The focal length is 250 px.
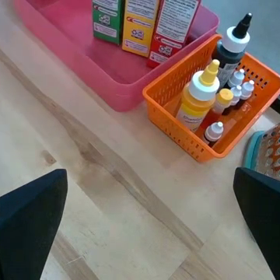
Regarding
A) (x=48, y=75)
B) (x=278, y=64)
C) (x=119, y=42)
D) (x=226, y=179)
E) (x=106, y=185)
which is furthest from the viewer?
(x=278, y=64)

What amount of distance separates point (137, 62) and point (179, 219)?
0.230 metres

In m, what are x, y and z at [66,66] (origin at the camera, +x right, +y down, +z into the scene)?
(-0.106, -0.105, 0.359)

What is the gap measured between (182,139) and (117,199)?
0.101 m

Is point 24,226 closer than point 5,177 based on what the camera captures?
Yes

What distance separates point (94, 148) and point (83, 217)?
0.081m

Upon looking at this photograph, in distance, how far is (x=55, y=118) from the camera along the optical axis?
318mm

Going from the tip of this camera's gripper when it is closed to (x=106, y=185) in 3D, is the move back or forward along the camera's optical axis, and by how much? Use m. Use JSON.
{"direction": "forward", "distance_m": 0.176}

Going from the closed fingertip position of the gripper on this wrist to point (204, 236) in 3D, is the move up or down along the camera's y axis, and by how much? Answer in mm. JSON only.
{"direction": "down", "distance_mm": 86}

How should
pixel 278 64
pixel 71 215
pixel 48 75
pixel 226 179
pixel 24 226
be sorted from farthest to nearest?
pixel 278 64
pixel 48 75
pixel 226 179
pixel 71 215
pixel 24 226

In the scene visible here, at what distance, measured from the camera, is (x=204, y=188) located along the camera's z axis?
0.980 feet

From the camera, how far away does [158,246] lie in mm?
262

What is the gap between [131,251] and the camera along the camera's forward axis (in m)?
0.257

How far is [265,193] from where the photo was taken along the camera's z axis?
0.088 metres

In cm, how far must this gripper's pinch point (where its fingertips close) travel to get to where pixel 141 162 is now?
19.5

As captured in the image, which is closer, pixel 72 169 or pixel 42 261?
pixel 42 261

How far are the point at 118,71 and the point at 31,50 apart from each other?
0.433ft

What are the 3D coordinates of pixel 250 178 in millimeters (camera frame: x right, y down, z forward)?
(42, 14, 96)

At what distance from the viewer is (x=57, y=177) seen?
0.096 meters

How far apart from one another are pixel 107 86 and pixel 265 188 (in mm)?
234

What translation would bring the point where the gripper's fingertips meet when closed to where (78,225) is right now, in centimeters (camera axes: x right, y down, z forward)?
(-7.2, 7.1, 15.3)

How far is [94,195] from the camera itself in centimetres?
27.8

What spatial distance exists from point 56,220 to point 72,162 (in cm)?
20.4

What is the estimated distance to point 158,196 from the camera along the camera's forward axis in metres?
0.287

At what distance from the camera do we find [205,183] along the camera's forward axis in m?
0.302

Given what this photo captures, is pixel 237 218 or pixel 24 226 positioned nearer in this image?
pixel 24 226

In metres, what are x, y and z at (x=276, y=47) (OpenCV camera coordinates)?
(0.943, -0.638, 1.760)
